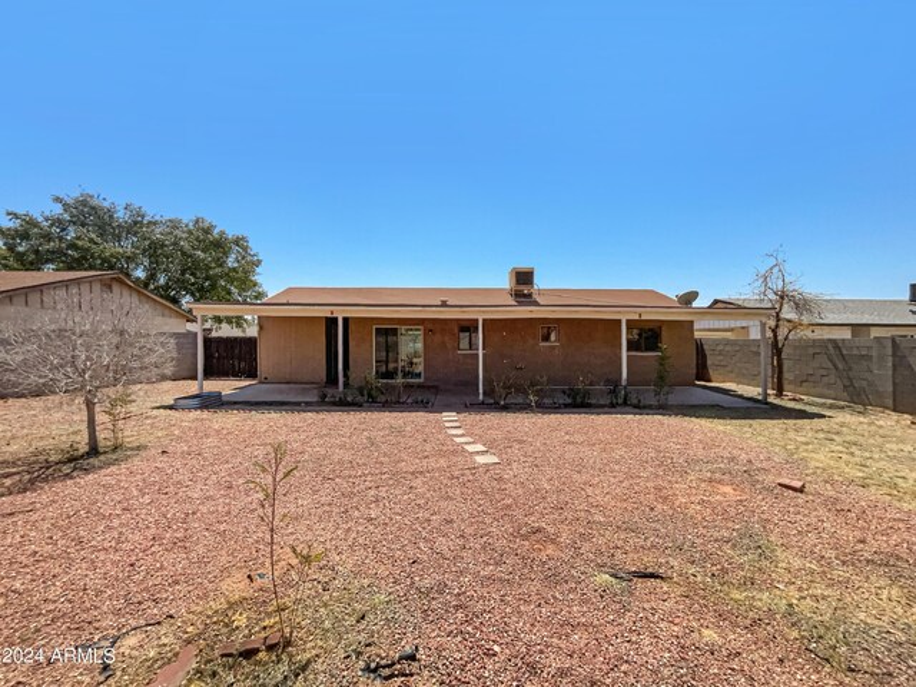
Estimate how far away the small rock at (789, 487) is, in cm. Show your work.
Opposite edges: (776, 483), (805, 488)
Actual size ≈ 34.2 cm
Apparent size = √((805 − 776)² + (488 − 483)²) = 29 px
Focal length ≈ 400 px
Depth = focal length × actual size ÷ apparent size = 400 × 34.2 ÷ 29 = 471.7 cm
